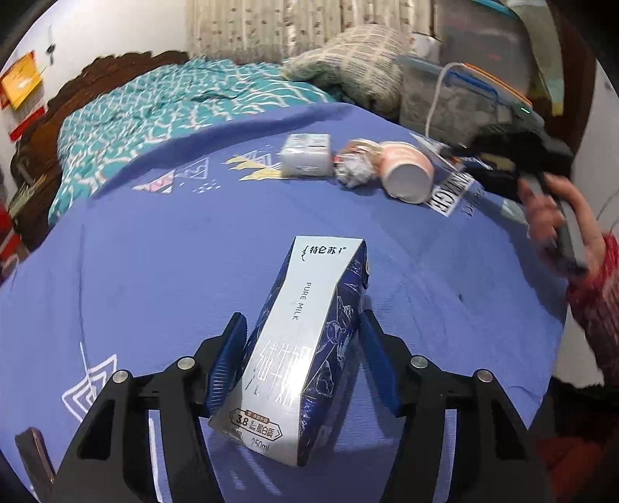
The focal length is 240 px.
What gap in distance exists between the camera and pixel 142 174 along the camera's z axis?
342 millimetres

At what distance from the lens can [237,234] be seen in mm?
220

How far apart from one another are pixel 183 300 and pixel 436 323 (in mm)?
197

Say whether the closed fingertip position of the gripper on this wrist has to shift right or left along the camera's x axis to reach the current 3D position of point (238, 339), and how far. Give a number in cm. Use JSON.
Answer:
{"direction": "left", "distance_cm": 2.9}

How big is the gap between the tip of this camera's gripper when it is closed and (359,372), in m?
0.05

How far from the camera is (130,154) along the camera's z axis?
394 mm

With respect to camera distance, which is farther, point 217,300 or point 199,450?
point 217,300

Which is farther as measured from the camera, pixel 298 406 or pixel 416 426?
pixel 298 406

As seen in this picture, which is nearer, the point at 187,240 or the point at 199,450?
the point at 199,450

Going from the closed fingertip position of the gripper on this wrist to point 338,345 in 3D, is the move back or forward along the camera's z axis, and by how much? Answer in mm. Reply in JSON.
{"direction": "back", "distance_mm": 34}

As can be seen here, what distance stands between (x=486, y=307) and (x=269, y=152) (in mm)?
360

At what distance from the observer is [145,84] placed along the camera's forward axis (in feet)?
3.54

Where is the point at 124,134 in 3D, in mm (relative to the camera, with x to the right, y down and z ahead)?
(-710, -501, 641)

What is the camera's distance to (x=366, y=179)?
0.814 ft

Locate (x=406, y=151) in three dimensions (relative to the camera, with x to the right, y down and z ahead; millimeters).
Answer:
(124, -131, 244)

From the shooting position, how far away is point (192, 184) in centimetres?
29.7

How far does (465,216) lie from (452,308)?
5.56 inches

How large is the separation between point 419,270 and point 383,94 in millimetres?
628

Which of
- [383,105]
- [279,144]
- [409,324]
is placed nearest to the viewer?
[409,324]

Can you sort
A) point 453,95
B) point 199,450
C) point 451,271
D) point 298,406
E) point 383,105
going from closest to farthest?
point 199,450, point 298,406, point 451,271, point 453,95, point 383,105

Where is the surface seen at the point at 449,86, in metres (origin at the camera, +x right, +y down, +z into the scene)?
(0.385, -0.457, 0.406)

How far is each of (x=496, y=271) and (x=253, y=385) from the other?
0.24 metres

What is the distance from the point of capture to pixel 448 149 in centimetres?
24.8

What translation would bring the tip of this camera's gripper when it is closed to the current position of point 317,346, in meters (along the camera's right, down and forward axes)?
(0.006, 0.000, -0.040)

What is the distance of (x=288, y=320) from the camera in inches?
3.94

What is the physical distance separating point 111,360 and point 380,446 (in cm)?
20.1

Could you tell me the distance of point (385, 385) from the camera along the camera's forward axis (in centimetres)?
7.4
